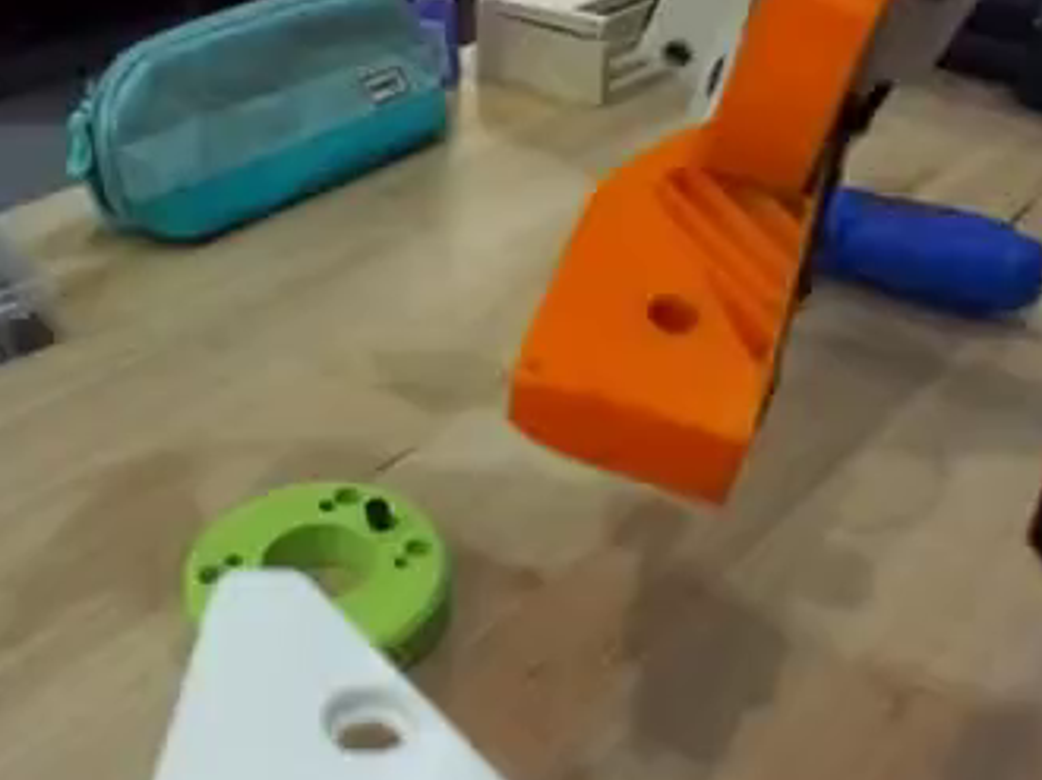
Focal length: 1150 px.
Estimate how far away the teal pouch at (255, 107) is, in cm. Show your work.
True span ≈ 10.5 cm
Endpoints: (215, 12), (295, 201)
Span in pixels = √((295 - 215)² + (201 - 12)²) = 205 px
Distance from the camera = focal length × true span / span in pixels = 1150 × 10.5 / 205 = 58.9 cm
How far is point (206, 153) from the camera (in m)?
0.60
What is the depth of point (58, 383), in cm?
50.4
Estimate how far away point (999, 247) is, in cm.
53.6
